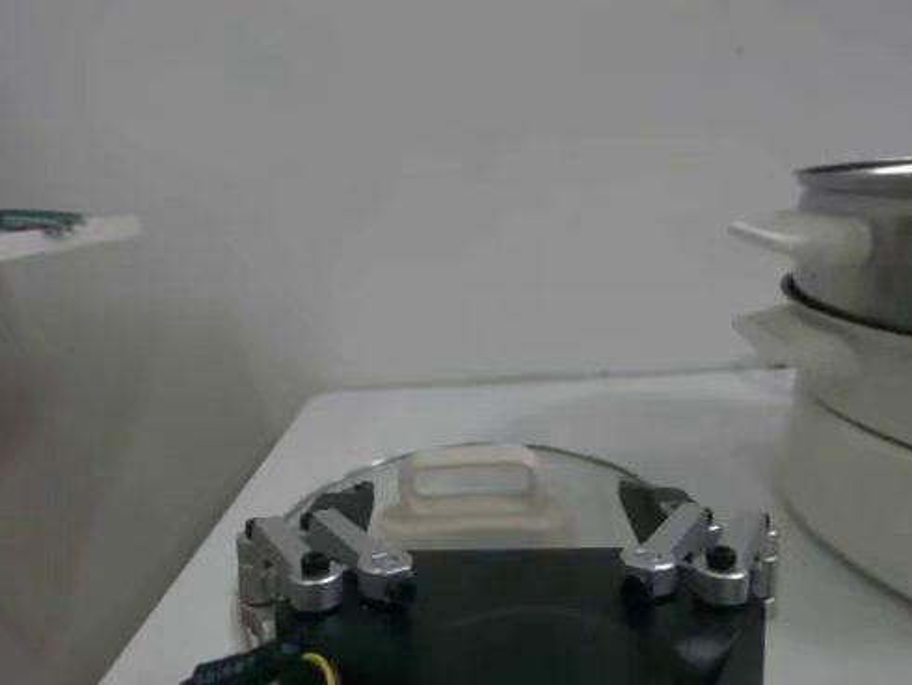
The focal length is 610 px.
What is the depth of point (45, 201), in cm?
64.4
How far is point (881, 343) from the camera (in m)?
0.297
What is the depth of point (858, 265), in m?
0.308
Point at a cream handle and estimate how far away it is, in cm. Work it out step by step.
Position in the image: (823, 241)
Edges: (730, 228), (870, 247)
Apparent size = sqrt((870 - 730)^2 + (247 - 228)^2) = 141 px
Actual size ≈ 7.6 cm
Distance = focal length * actual size / apparent size = 610 * 7.6 / 141 = 32.9 cm
